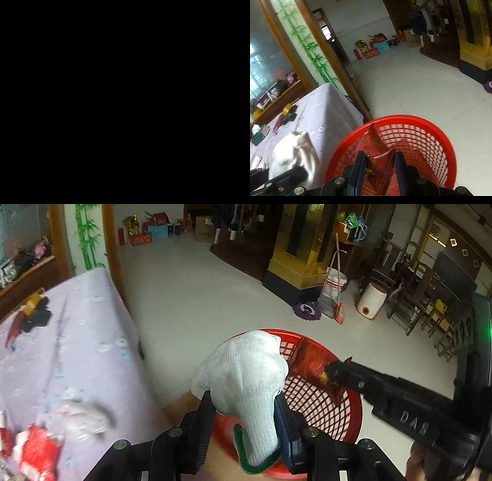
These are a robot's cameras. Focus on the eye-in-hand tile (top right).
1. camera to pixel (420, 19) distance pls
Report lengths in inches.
86.5 in
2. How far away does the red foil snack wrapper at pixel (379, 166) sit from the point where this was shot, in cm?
10.7 cm
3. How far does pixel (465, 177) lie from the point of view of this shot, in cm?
62.3 cm
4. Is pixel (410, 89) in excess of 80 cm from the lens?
Yes
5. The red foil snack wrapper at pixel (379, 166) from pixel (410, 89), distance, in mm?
1735 mm
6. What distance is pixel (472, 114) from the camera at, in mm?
1010 mm
